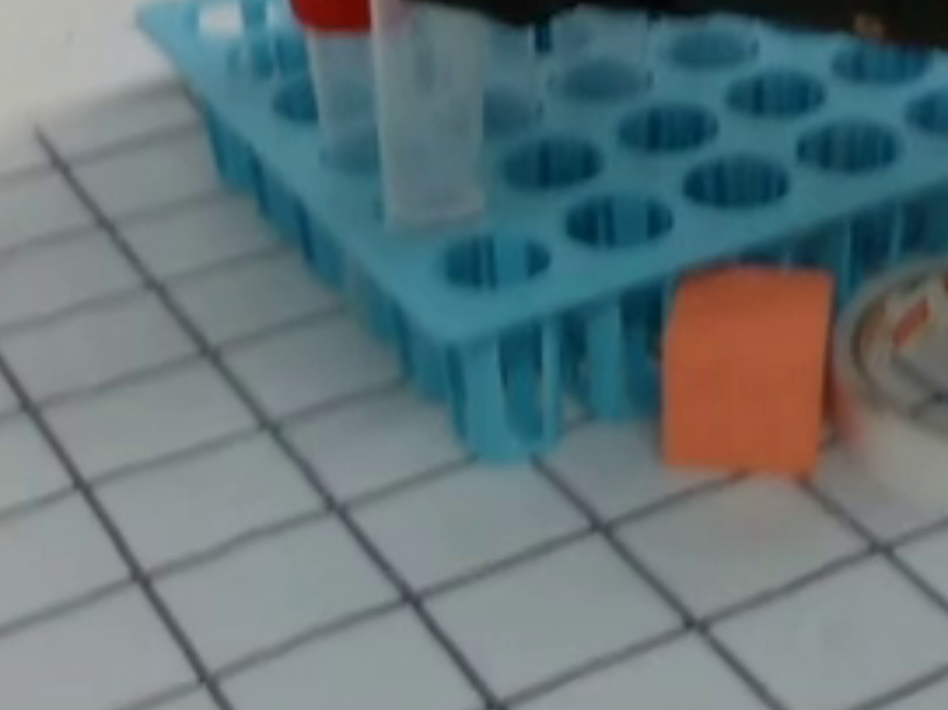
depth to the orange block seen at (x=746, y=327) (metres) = 0.482
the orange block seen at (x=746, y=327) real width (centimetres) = 3.7
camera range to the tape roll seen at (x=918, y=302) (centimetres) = 53.5
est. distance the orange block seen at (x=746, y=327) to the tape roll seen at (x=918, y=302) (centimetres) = 7.2
